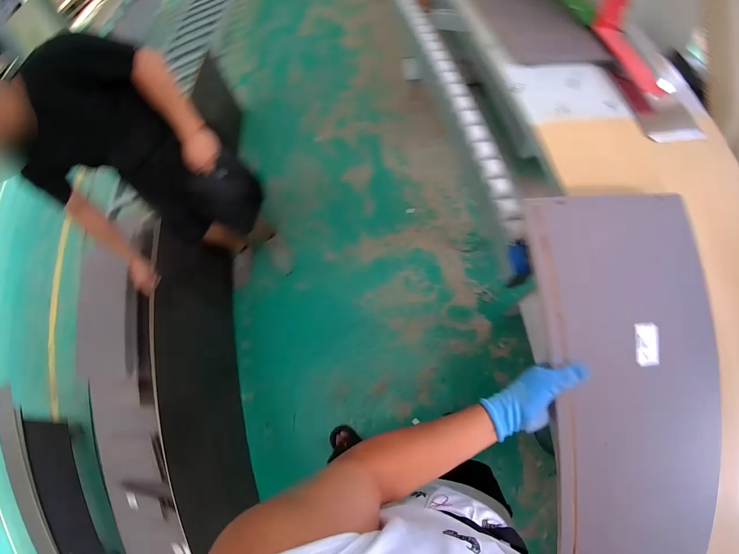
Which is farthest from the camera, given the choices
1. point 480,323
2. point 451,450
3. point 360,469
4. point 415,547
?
point 480,323

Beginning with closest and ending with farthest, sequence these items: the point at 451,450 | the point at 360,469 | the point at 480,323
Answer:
the point at 360,469
the point at 451,450
the point at 480,323

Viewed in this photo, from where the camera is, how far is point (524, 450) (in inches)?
45.94

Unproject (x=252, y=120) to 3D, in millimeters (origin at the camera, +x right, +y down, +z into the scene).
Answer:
(-725, -913, 1878)

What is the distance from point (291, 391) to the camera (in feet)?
4.665

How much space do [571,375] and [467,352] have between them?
3.175ft

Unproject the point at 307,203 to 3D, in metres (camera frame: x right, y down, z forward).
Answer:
(-0.306, -0.359, 1.688)

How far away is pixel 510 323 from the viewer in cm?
139.0

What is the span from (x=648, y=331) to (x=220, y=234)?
4.622 feet

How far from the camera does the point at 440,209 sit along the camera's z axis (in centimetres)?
167.6

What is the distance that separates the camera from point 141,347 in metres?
1.140

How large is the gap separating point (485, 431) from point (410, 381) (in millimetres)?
1028

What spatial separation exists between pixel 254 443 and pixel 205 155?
47.22 inches

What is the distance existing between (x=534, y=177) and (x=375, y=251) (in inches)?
32.85

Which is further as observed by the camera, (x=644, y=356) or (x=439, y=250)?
(x=439, y=250)

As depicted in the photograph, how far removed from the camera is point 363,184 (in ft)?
5.540

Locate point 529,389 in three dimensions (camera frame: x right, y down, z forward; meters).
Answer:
(0.197, 0.144, 0.393)

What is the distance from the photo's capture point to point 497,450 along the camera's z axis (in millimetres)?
1151

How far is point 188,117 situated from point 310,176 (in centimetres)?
103.9

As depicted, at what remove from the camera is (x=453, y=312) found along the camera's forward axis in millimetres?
1432

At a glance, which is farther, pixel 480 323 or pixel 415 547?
pixel 480 323

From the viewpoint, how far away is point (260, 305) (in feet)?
5.032
